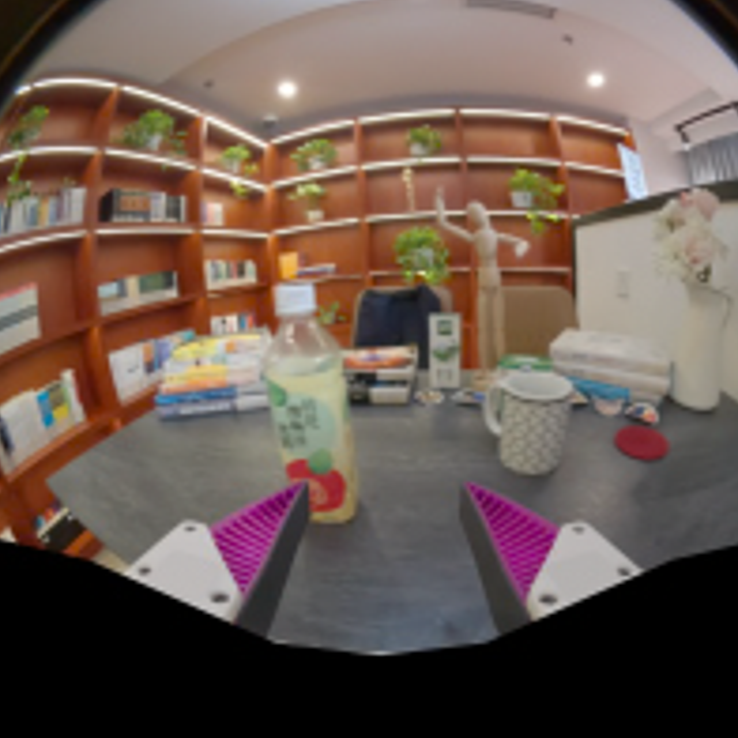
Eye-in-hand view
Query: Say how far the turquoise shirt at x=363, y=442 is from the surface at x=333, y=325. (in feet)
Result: turquoise shirt not found
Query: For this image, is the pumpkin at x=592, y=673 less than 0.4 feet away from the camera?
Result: no pumpkin in view
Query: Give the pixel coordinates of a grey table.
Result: x=412, y=577
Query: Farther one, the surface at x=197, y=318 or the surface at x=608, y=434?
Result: the surface at x=197, y=318
